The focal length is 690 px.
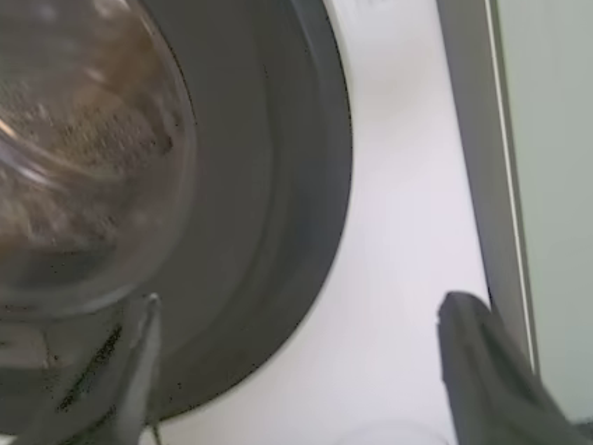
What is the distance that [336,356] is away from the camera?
0.516 metres

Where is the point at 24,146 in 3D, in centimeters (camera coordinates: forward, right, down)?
(45.6, -18.2, -5.1)

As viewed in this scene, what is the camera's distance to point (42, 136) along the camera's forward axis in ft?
1.481

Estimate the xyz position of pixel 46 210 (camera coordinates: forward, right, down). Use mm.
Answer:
(482, -176, -9)

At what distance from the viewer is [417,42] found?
39.1cm

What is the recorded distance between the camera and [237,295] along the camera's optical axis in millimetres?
451

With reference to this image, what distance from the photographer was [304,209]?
0.404 m

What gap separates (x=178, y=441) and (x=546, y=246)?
331 millimetres

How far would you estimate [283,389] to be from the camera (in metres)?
0.538

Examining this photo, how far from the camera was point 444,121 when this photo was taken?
1.364 feet

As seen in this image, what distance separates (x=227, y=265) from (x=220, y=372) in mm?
83

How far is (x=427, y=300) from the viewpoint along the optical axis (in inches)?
19.12

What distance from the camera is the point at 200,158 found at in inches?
16.37

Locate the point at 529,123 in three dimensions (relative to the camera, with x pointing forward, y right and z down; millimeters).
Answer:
(428, 143, -62)
